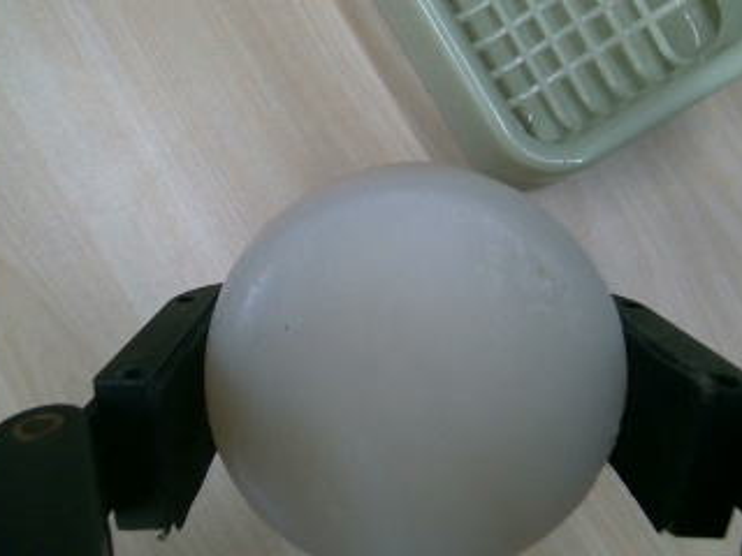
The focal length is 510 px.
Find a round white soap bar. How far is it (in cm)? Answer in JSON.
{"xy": [416, 357], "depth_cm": 7.2}
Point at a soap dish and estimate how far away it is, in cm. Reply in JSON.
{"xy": [557, 75], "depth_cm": 15.0}
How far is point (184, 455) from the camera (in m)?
0.074
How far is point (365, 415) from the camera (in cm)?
7.3
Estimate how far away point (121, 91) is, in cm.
17.3
